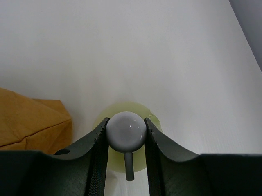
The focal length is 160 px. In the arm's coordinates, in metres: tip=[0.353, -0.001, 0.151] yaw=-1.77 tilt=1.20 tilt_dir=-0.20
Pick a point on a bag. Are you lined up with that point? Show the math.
Bag: at (28, 118)
Going straight down, the gripper lands at: (127, 121)
Gap right in the image: about -0.112 m
Gap up in the image: about 0.008 m
Image right, in the arm's axes = (cos(yaw), sin(yaw)) = (cos(-1.77), sin(-1.77)) = (-0.198, -0.980)
Image up, in the arm's axes = (-sin(yaw), cos(yaw)) = (0.980, -0.198)
Move = gap right * image right + gap up * image up = -0.112 * (-0.198, -0.980) + 0.008 * (0.980, -0.198) = (0.030, 0.108) m
Target = tip + move = (0.353, -0.001) + (0.030, 0.108) = (0.383, 0.107) m
Length of the move = sqrt(0.030^2 + 0.108^2) = 0.112 m
Lined up (within 0.02 m)? 0.112 >= 0.02, so no
